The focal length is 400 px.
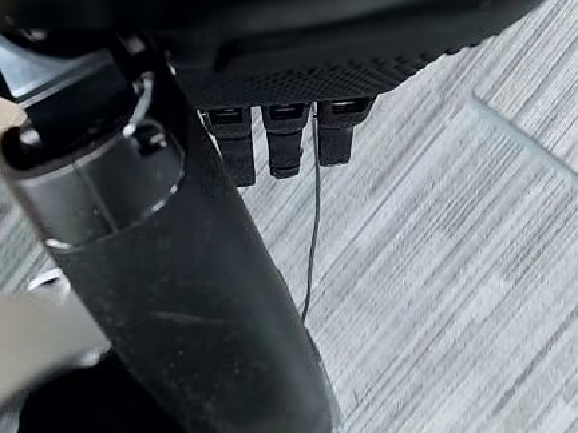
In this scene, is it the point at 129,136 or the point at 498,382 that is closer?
the point at 129,136

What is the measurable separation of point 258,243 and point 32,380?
0.054m

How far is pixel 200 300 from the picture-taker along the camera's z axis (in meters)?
0.063

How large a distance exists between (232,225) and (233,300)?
0.013 metres

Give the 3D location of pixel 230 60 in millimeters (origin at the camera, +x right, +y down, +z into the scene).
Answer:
(-9, -23, 61)

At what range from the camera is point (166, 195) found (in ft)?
0.180

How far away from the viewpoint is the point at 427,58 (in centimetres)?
7.0

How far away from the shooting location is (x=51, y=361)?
0.076 meters

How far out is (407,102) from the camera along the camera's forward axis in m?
0.636

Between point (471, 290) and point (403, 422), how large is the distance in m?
0.215

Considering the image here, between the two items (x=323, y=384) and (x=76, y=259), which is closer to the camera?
(x=76, y=259)

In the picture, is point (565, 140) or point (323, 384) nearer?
point (323, 384)

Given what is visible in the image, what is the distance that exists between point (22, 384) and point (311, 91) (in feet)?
0.266

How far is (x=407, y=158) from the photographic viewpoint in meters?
0.628

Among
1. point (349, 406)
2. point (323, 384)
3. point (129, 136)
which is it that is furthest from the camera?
point (349, 406)

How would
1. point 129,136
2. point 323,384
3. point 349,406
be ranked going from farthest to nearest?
point 349,406 > point 323,384 > point 129,136

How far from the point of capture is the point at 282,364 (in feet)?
0.254

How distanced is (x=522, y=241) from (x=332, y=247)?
272 mm

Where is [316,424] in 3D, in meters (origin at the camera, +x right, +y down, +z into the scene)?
(0.006, 0.046, 0.088)

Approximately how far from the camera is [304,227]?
608 millimetres

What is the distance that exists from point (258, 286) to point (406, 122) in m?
0.608

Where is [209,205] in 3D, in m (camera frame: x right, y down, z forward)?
(-0.012, -0.002, 0.060)

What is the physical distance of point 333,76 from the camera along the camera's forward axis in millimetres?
73
